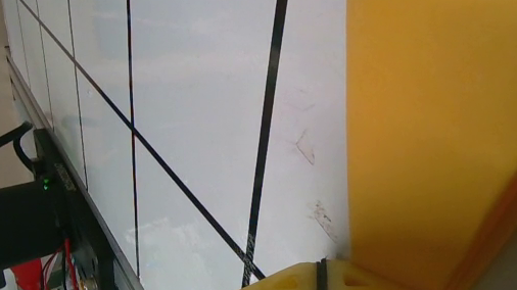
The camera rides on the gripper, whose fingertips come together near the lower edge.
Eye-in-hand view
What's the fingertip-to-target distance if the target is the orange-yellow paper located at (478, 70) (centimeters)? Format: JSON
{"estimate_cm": 6.0}

